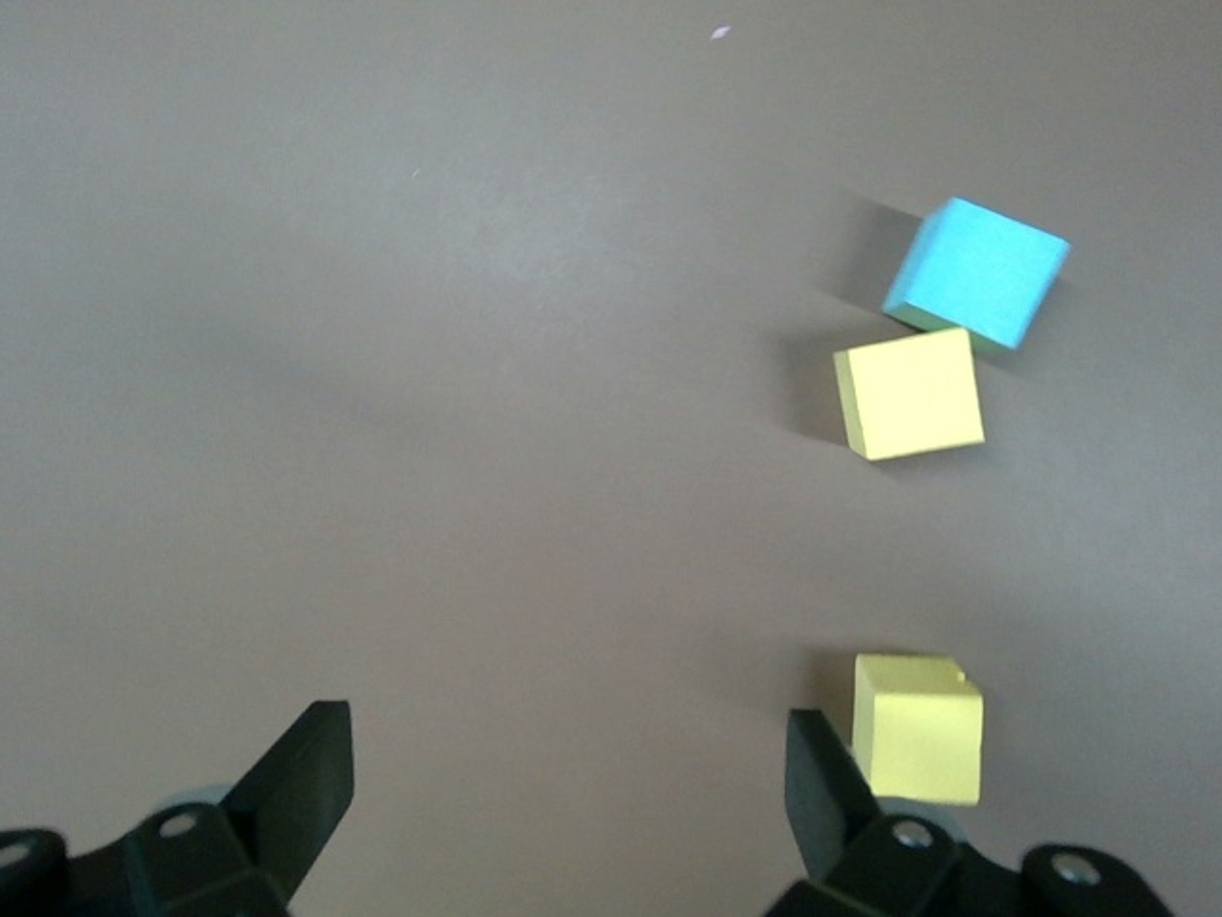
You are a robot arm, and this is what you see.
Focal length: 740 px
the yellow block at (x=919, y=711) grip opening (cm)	7.0
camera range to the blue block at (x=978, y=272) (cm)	37.9
